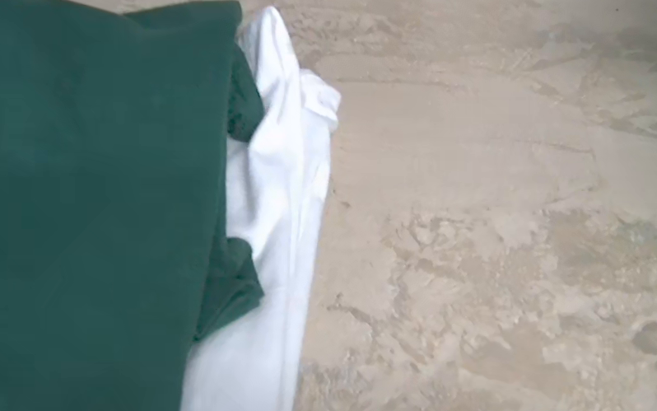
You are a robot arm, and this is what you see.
Measured in 3D, the distance from the point at <558, 343> to the point at <313, 161> is twelve centimetres.
Measured in 3D, the distance from the point at <310, 4> to the point at <43, 119> is twenty-one centimetres.
The scene depth at the point at <575, 324> is twenty-three centimetres.
Of the point at <310, 4> and the point at <43, 119>, the one farther from the camera is the point at <310, 4>.
Of the point at <18, 396> and the point at <313, 161>, the camera is farther from the point at <313, 161>.
